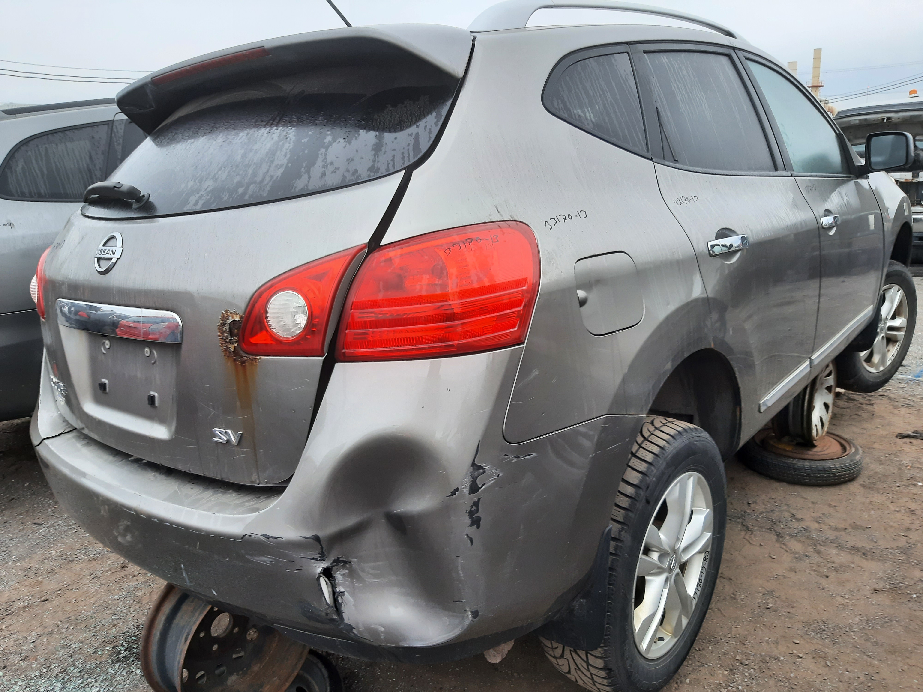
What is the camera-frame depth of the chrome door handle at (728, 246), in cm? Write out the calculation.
Edges: (708, 250), (748, 239)
Real size across the line of sight ≈ 10.3 cm
Size in pixels = √((748 − 708)² + (250 − 239)²) = 41 px
Focal length ≈ 690 px
Distance = focal length × real size ÷ size in pixels = 690 × 10.3 ÷ 41 = 173.3 cm
